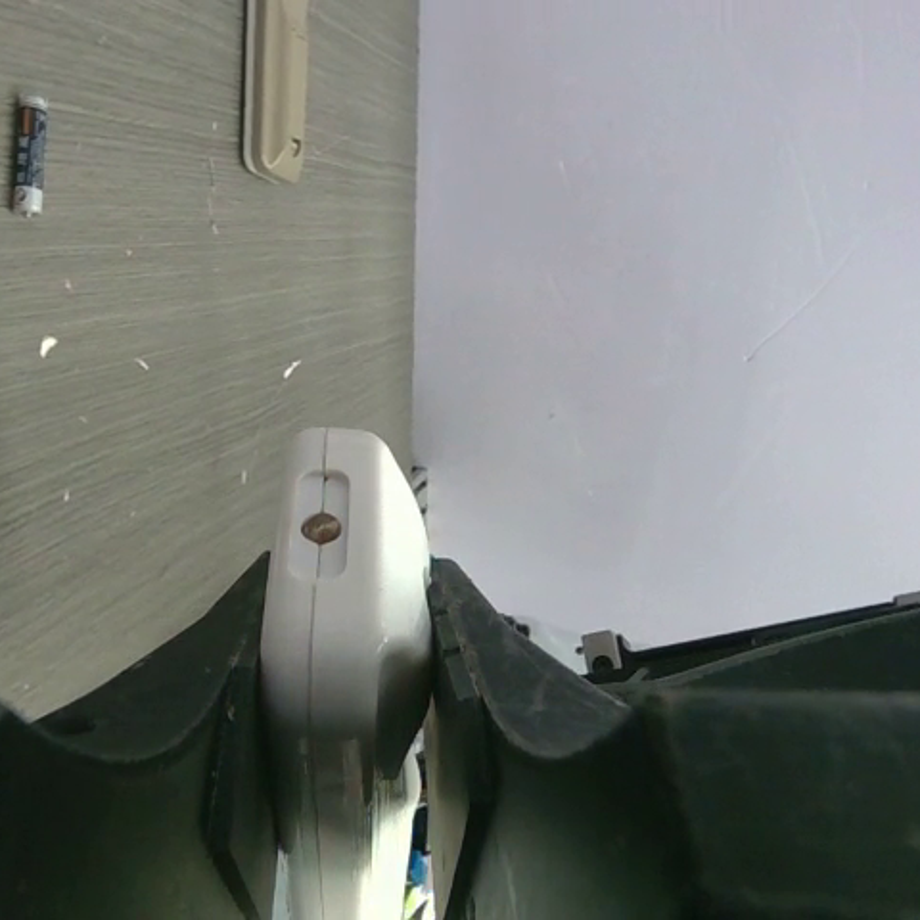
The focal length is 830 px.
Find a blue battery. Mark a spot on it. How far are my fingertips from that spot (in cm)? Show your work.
Where the fingertips would meet: pixel (348, 564), depth ≈ 14.9 cm
Blue battery: pixel (29, 104), depth ≈ 29.7 cm
Ahead = object depth - fingertip depth = 29.7 - 14.9 = 14.8 cm
Right of the fingertips ≈ -11.9 cm
Down from the fingertips ≈ -14.8 cm
Distance = √(ahead² + right² + down²) = √(14.8² + (-11.9)² + (-14.8)²) = 24.1 cm
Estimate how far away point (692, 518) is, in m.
0.789
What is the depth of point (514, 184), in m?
0.762
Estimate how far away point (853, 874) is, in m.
0.030
